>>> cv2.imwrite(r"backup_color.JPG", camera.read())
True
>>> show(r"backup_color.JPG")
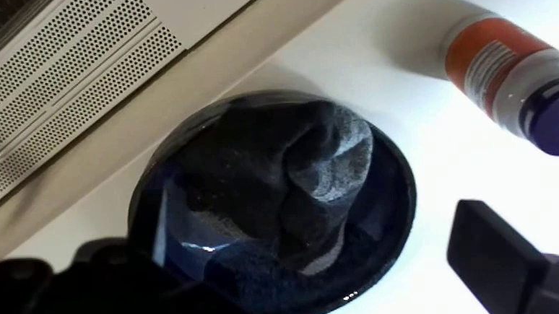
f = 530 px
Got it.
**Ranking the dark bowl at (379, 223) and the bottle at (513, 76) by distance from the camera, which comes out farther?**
dark bowl

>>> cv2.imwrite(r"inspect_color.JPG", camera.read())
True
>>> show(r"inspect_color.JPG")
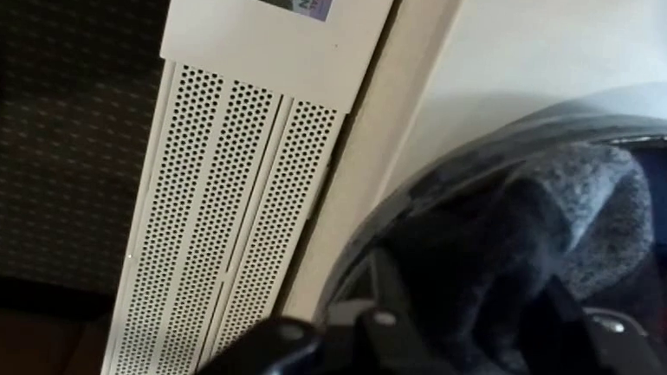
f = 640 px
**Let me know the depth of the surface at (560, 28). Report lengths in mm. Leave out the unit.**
205

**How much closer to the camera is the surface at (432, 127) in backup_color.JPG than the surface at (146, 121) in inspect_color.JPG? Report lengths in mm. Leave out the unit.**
679

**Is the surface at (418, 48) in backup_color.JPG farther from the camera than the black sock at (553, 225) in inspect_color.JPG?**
yes

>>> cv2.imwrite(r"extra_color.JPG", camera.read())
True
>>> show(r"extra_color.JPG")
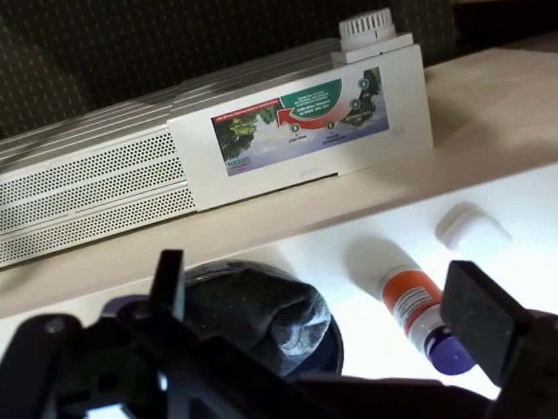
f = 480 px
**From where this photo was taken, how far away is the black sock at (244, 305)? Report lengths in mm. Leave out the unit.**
373

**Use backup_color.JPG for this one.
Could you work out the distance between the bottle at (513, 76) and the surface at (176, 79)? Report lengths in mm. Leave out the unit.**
290

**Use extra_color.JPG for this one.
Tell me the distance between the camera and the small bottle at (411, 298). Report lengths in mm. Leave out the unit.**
423

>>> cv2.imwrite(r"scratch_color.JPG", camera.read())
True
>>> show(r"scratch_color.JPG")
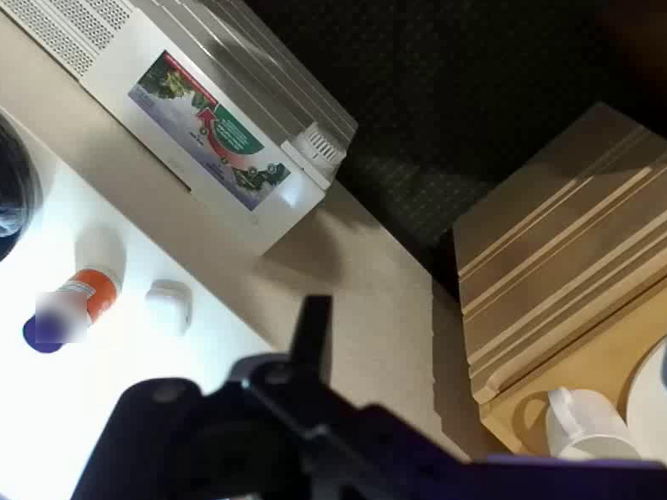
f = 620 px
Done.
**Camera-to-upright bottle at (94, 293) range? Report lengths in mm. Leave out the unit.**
619

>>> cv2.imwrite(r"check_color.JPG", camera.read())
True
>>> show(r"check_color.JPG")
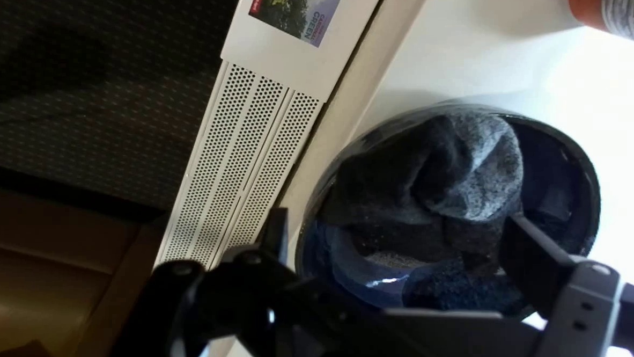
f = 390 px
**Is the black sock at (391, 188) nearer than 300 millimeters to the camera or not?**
yes

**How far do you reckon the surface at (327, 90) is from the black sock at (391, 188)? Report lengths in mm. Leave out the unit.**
256

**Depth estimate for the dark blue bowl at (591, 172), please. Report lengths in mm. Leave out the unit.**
234

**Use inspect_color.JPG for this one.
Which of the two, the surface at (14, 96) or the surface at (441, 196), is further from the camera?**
surface at (14, 96)

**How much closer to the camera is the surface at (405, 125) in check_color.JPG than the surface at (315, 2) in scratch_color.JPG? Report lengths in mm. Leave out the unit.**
1073

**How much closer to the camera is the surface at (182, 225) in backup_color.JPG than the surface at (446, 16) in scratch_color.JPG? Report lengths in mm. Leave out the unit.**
871

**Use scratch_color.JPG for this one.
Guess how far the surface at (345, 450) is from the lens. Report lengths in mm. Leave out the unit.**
88

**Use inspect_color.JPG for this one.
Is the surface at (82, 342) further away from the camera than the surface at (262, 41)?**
yes

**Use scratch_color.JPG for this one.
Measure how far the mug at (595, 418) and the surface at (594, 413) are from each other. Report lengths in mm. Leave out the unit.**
8

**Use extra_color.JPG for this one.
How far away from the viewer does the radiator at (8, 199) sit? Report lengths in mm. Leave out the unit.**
567

